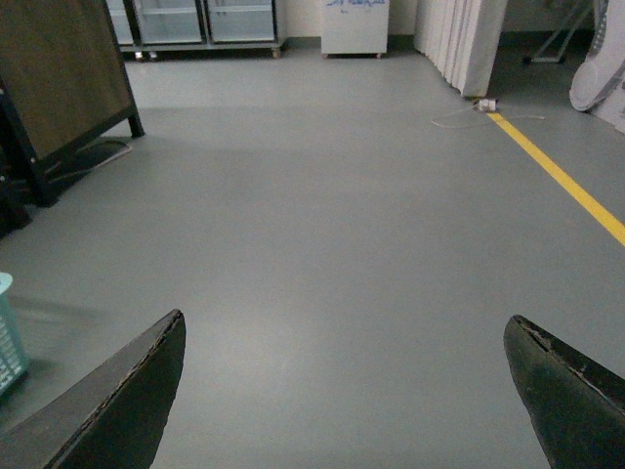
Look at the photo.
<question>Does this frame include the basket? Write 1 for yes and 0 for no.</question>
<answer>1</answer>
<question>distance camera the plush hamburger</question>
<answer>no plush hamburger in view</answer>
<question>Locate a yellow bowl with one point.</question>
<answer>not in view</answer>
